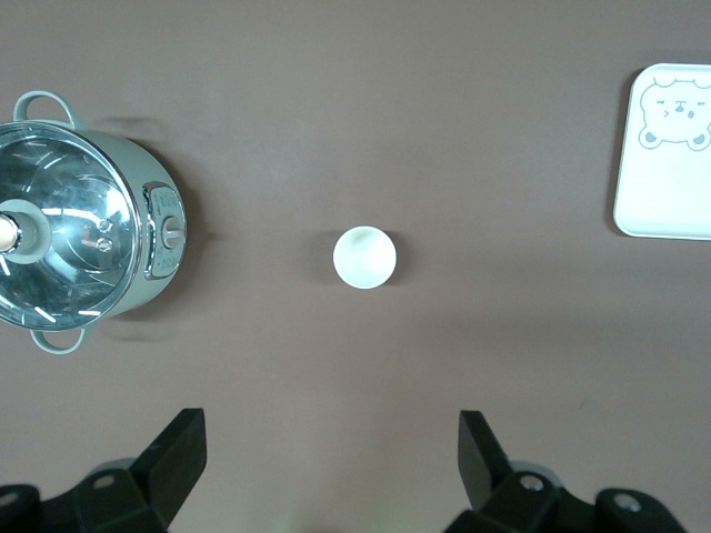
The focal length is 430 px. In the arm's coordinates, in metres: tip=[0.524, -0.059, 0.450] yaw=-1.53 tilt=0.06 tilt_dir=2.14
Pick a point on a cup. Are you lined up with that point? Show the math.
Cup: at (363, 252)
Where the gripper would land: (366, 286)
Gap right in the picture ≈ -0.003 m
Gap up in the picture ≈ 0.041 m
Picture right, in the arm's axes = (cos(yaw), sin(yaw)) = (cos(-1.53), sin(-1.53)) = (0.041, -0.999)
Picture up, in the arm's axes = (-sin(yaw), cos(yaw)) = (0.999, 0.041)
Move = gap right × picture right + gap up × picture up = -0.003 × (0.041, -0.999) + 0.041 × (0.999, 0.041) = (0.041, 0.005) m
Goal = tip + move = (0.524, -0.059) + (0.041, 0.005) = (0.565, -0.054) m
Length of the move = √(0.041² + 0.005²) = 0.041 m
Lined up (within 0.02 m)? 0.041 ≥ 0.02, so no
